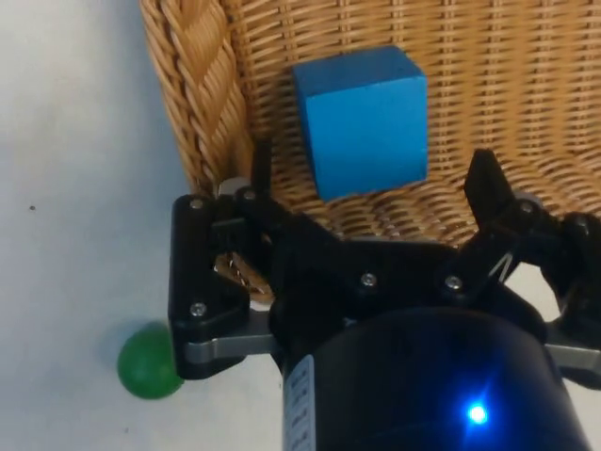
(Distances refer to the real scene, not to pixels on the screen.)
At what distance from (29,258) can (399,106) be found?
0.729ft

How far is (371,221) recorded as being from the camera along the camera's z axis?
0.306 metres

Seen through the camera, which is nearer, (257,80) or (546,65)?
(257,80)

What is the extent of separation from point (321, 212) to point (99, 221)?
0.123m

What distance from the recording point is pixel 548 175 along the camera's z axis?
0.317 m

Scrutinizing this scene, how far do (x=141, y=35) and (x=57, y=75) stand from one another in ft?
0.147

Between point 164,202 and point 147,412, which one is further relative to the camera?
point 147,412

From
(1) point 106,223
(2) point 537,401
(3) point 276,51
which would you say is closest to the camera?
(2) point 537,401

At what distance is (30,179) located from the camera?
0.988 feet

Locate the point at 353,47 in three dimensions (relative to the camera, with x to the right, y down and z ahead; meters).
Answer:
(0.025, -0.085, 0.277)

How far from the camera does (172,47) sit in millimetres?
216

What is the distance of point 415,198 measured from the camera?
0.313m

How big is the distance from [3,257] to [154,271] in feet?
0.266

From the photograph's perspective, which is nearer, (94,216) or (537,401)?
(537,401)

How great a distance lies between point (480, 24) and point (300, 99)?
0.100 metres

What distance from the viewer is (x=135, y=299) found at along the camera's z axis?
351 millimetres

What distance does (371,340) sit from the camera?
0.383 feet

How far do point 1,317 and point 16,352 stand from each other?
0.028m

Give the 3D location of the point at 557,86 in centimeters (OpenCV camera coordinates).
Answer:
(13.5, -7.3, 30.6)

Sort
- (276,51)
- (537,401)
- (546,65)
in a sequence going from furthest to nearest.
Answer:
(546,65)
(276,51)
(537,401)

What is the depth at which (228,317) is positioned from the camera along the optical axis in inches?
5.71

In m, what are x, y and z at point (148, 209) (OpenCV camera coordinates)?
(-0.085, -0.009, 0.320)

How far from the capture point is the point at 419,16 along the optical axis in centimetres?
27.6
